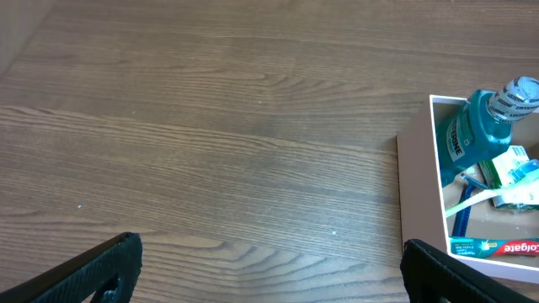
Sideways distance, fingertips to the bottle located at x=474, y=134? Give it in cm. Round it. Spell it out.
twenty-one centimetres to the right

remaining gripper advance to the bottle located at x=474, y=134? Give it in cm. Round it. Spell it out.
nineteen centimetres

